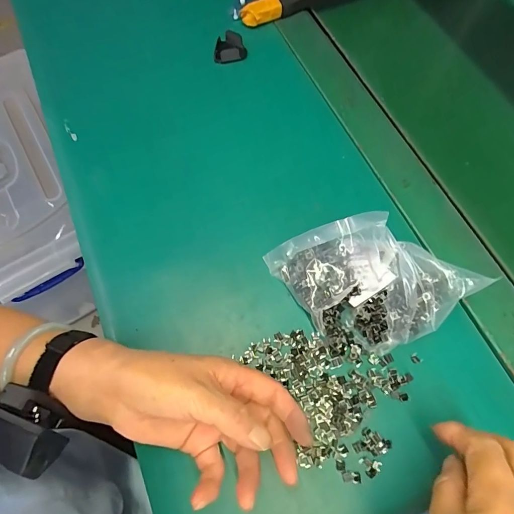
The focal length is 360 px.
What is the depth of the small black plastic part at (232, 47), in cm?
44.2
